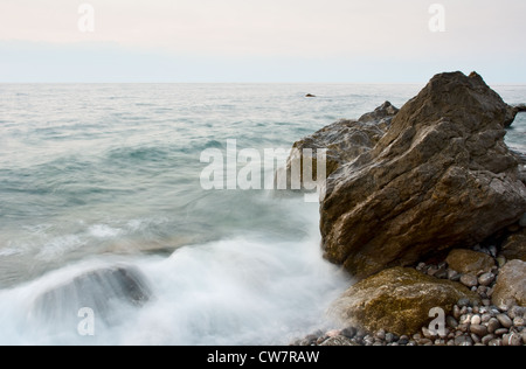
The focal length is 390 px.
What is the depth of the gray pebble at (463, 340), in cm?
423.4
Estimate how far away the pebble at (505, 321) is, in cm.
423.0
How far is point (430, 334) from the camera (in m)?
4.486
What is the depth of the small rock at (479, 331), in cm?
425.0
